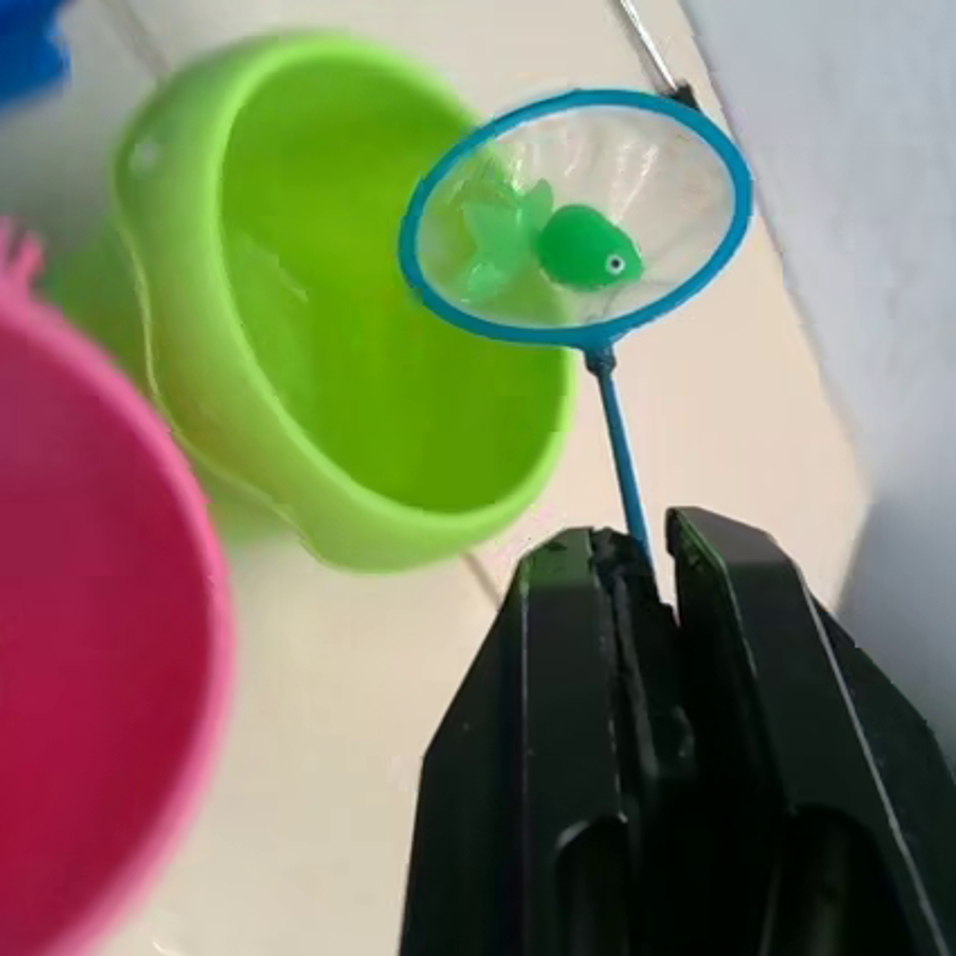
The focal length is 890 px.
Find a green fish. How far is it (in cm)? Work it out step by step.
Position in the image: (576, 244)
Edges: (474, 243), (625, 231)
Apparent span = √((625 − 474)² + (243 − 231)²) = 151 px
Physical span ≈ 3.3 cm
Distance from the camera = focal length × physical span / apparent span = 890 × 3.3 / 151 = 19.5 cm
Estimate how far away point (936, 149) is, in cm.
49.1
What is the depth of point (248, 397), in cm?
15.8
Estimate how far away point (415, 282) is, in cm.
19.5
